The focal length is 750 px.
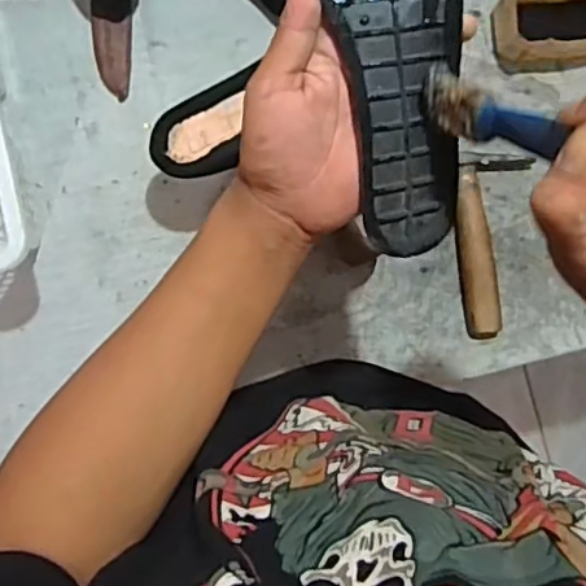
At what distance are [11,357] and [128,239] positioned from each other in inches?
6.28

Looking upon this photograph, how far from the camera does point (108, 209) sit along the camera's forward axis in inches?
29.04

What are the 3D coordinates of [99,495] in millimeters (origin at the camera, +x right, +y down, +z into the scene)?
(-102, 106, 404)

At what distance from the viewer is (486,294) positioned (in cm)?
73.7

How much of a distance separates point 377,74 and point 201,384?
19.2cm

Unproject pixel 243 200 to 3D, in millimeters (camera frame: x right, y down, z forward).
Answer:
(-28, -52, 415)

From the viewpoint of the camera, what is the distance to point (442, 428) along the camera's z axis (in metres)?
0.45

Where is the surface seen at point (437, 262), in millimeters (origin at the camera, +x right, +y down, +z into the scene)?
(147, -31, 758)

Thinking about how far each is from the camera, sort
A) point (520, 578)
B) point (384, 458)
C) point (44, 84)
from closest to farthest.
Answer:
point (520, 578) → point (384, 458) → point (44, 84)

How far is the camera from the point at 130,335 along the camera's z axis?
16.77 inches

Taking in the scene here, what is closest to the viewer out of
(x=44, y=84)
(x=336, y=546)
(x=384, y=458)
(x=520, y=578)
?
(x=520, y=578)

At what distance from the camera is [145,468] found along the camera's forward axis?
41.0cm

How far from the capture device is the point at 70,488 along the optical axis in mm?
407

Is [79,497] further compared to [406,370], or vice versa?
[406,370]

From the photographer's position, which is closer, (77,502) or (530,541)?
(530,541)

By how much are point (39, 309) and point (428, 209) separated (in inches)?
18.01

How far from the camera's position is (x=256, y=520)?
37.9cm

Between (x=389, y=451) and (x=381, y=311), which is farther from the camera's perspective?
(x=381, y=311)

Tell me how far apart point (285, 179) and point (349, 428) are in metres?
0.14

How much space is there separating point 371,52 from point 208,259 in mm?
143

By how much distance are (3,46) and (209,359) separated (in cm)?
48.6

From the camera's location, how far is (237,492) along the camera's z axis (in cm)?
40.0

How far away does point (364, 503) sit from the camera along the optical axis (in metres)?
0.36
